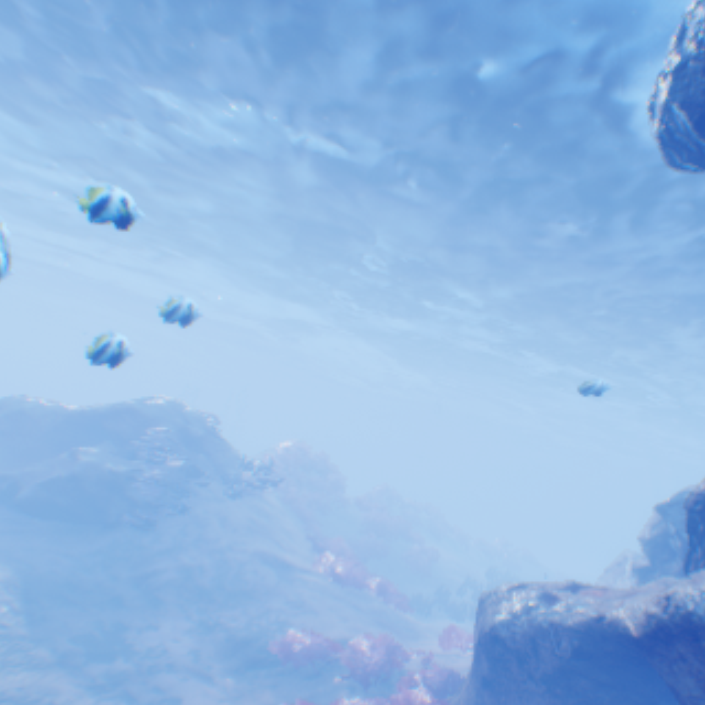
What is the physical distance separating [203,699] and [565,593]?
25.9 ft

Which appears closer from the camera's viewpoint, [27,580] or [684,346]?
[27,580]

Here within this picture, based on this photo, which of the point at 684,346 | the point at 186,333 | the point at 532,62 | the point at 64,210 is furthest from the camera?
the point at 186,333

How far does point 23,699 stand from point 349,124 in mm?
14647

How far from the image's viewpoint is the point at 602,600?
10035mm

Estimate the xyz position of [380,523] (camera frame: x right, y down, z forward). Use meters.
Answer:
(1.37, 7.44, 30.44)

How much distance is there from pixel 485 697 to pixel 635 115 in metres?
12.0

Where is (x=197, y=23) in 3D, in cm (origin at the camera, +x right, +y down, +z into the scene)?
(-322, -724, 1702)

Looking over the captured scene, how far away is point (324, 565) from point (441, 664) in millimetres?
6004

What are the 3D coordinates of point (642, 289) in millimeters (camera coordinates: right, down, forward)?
(10724, -2317, 24622)

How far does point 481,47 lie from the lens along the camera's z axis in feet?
46.8

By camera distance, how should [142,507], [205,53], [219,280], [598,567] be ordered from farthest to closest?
1. [598,567]
2. [219,280]
3. [142,507]
4. [205,53]

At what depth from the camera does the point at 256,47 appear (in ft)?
56.3

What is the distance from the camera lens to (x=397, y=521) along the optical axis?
31402 millimetres

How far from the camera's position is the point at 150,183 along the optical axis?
29633 millimetres

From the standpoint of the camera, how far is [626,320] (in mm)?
28765

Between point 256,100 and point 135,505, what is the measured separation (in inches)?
445

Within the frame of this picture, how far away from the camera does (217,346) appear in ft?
260

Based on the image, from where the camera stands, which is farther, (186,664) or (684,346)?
(684,346)

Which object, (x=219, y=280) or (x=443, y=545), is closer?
(x=443, y=545)

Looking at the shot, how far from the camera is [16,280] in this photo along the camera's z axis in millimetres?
68570

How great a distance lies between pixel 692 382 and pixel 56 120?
31242 millimetres

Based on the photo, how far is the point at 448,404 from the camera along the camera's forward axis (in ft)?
251
